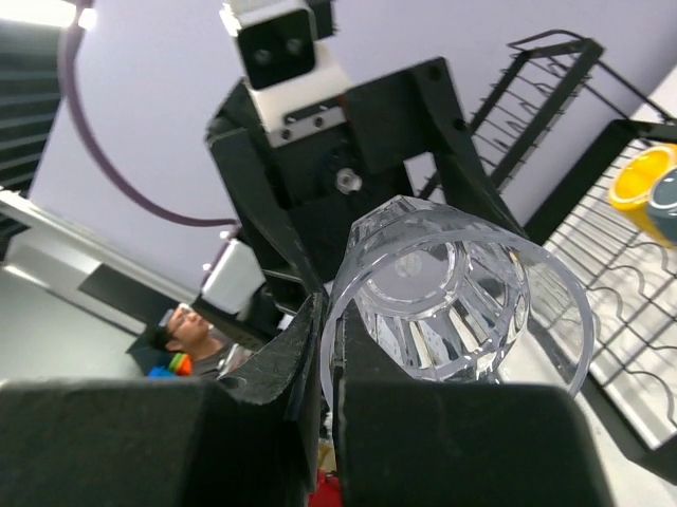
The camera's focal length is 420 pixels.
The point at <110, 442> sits 3.0 centimetres from the camera.
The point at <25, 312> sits 295.6 centimetres from the camera.
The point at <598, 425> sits 45.9 centimetres from the camera.
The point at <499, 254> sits 15.5 centimetres from the camera.
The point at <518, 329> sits 15.9 centimetres from the camera.
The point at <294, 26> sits 20.9 centimetres from the camera.
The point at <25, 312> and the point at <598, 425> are 360.6 centimetres apart.
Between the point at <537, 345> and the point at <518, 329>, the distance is 0.9 centimetres.
